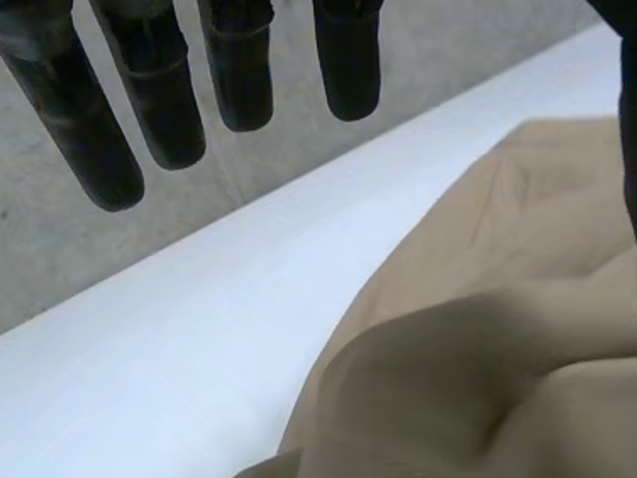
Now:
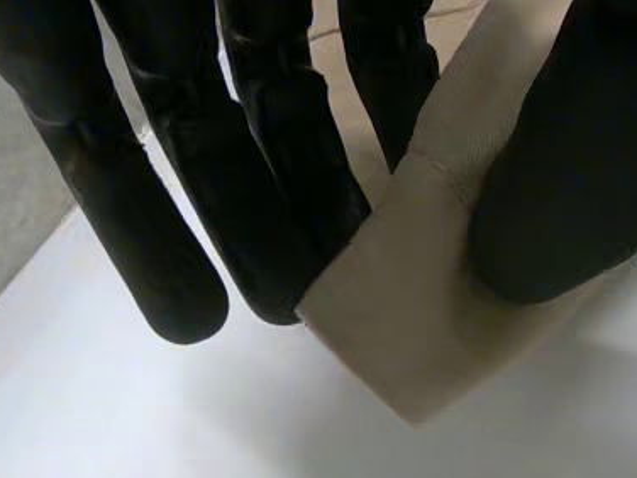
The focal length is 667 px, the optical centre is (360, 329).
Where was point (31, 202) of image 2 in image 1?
[132, 234]
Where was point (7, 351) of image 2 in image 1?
[65, 345]
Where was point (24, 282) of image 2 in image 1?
[100, 293]
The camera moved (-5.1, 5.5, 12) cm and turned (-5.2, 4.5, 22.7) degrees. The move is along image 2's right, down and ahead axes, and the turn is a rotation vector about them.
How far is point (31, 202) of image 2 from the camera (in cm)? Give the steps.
Match in image 1: (132, 234)
Lens distortion: small
Corrected for the turn = (132, 234) rotated by (5.2, -4.5, -22.7) degrees = (38, 280)
Parallax in y = 280 − 202 = 78 px
Pixels from centre = 280 − 329 = -49 px
Depth = (focal length × move down − pixels from centre × move ahead) ÷ parallax = (667 × 5.5 − (-49) × 12) ÷ 78 = (3668.5 − (-588)) ÷ 78 = 4256.5 ÷ 78 = 54.6 cm
